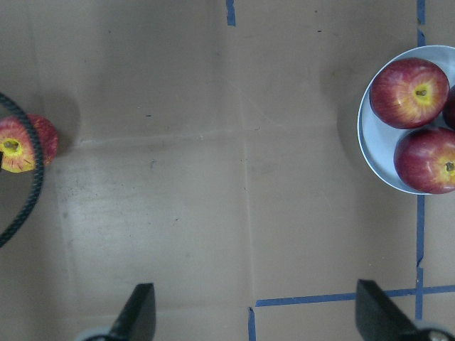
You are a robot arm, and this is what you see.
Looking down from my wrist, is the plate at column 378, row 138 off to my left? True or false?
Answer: false
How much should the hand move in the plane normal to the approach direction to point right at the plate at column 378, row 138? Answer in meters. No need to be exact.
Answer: It's 0.18 m to the right and 0.07 m up in the gripper's frame.
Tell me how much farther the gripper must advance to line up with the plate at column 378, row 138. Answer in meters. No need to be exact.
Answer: Estimated 0.27 m.
